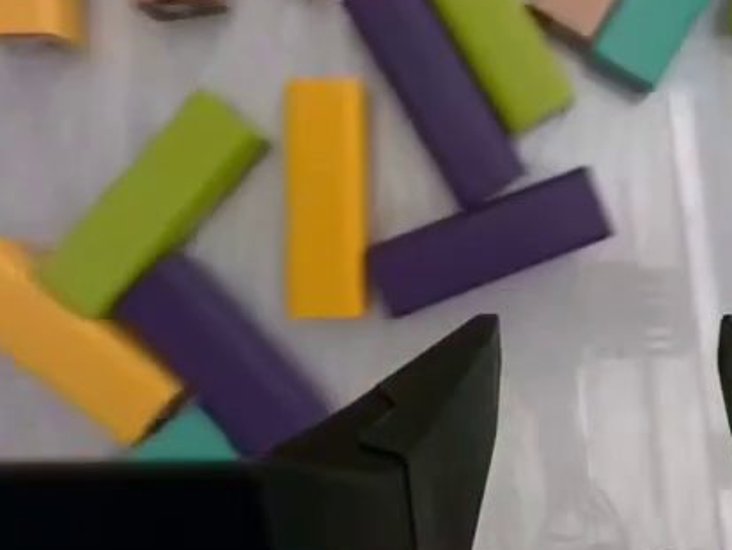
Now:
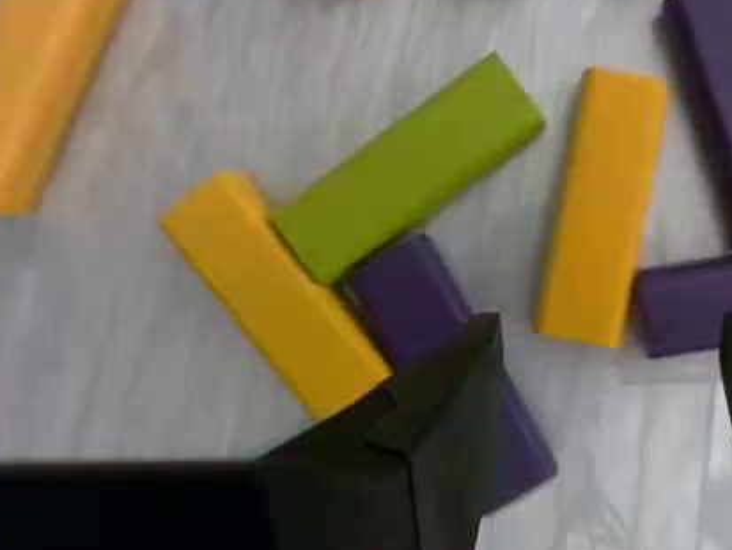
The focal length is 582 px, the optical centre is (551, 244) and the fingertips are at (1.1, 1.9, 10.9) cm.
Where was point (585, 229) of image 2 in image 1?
[309, 221]
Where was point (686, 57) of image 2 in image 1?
[376, 53]
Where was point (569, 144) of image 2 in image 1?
[287, 152]
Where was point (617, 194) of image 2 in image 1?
[331, 186]
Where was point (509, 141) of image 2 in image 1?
[229, 160]
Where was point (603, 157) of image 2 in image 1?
[312, 157]
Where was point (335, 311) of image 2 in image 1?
[108, 340]
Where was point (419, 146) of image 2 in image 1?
[151, 181]
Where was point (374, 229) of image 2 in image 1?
[130, 260]
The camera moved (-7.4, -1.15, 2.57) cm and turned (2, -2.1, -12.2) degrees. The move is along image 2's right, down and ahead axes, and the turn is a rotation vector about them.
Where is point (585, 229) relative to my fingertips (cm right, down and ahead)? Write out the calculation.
Match in image 1: (309, 221)
Lens distortion: small
Without the rotation = (309, 221) rotated by (-2, 2.1, 12.2) degrees = (342, 194)
Disparity in x = 342 - 585 = -243 px
Pixels from centre = 342 - 551 = -209 px
Depth = (focal length * move right - pixels from centre * move ahead) / disparity = (582 * (-7.4) - (-209) * 2.57) / (-243) = (-4306.8 - (-537.13)) / (-243) = -3769.67 / (-243) = 15.5 cm
Right of the camera = (x - centre x) * depth / focal length = (585 - 551) * 15.5 / 582 = 0.9 cm
Down from the camera = (y - centre y) * depth / focal length = (229 - 244) * 15.5 / 582 = -0.4 cm
From the fingertips = (right, down, depth) - fingertips = (0.9, -0.4, 15.5) - (1.1, 1.9, 10.9) = (-0.2, -2.3, 4.6) cm
Between the fingers? no
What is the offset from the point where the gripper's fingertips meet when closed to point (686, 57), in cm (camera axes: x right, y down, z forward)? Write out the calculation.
Match in image 1: (376, 53)
Lens distortion: small
Without the rotation = (376, 53) rotated by (-2, 2.1, 12.2) degrees = (442, 47)
Disparity in x = 442 - 686 = -244 px
Pixels from centre = 442 - 551 = -109 px
Depth = (focal length * move right - pixels from centre * move ahead) / disparity = (582 * (-7.4) - (-109) * 2.57) / (-244) = (-4306.8 - (-280.13)) / (-244) = -4026.67 / (-244) = 16.5 cm
Right of the camera = (x - centre x) * depth / focal length = (686 - 551) * 16.5 / 582 = 3.8 cm
Down from the camera = (y - centre y) * depth / focal length = (57 - 244) * 16.5 / 582 = -5.3 cm
From the fingertips = (right, down, depth) - fingertips = (3.8, -5.3, 16.5) - (1.1, 1.9, 10.9) = (2.7, -7.2, 5.6) cm
Between the fingers? no
